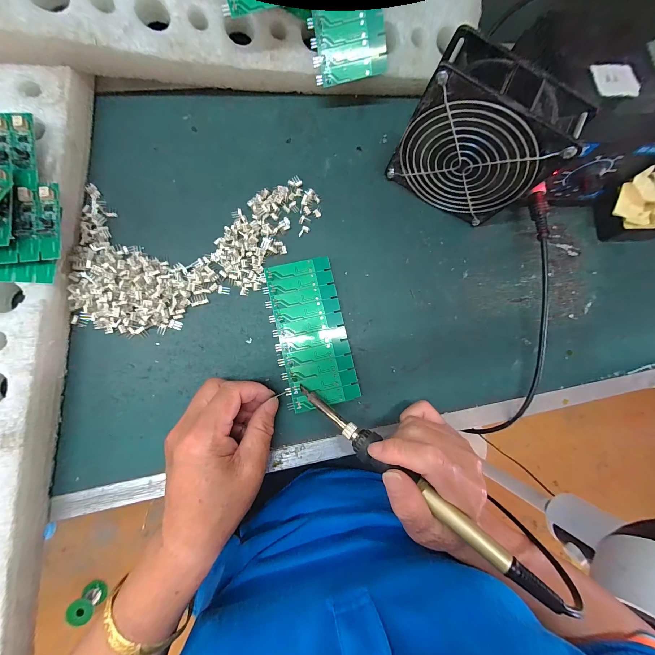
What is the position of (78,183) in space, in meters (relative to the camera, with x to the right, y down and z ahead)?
(-0.223, -0.129, 0.255)

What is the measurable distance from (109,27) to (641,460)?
202.6 cm

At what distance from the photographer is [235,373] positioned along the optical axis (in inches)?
10.51

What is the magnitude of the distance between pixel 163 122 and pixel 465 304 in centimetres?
36.1

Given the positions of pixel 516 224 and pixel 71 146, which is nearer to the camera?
pixel 71 146

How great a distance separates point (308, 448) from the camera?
0.27 metres

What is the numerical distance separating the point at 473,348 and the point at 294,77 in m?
0.33

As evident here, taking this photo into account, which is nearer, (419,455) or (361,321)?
(419,455)

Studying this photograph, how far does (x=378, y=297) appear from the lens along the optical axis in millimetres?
295

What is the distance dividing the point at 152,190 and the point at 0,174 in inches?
3.92

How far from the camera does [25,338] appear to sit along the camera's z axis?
216mm

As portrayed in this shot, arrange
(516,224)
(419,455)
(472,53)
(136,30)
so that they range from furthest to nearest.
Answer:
(516,224) > (136,30) > (472,53) > (419,455)

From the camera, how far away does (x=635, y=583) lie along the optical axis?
1.292ft

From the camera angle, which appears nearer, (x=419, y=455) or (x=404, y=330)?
(x=419, y=455)

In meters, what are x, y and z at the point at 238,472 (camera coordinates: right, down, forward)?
(-0.063, 0.103, 0.203)

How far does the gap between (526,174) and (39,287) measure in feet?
1.31

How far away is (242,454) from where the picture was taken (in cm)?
21.2

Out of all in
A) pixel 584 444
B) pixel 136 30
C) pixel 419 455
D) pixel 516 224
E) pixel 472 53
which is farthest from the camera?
pixel 584 444

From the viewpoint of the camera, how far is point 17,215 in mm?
212

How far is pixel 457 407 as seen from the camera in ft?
0.95

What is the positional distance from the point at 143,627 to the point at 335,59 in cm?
47.2

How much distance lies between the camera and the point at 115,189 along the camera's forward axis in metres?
0.27

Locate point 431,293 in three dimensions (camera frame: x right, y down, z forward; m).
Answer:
(0.110, -0.036, 0.300)
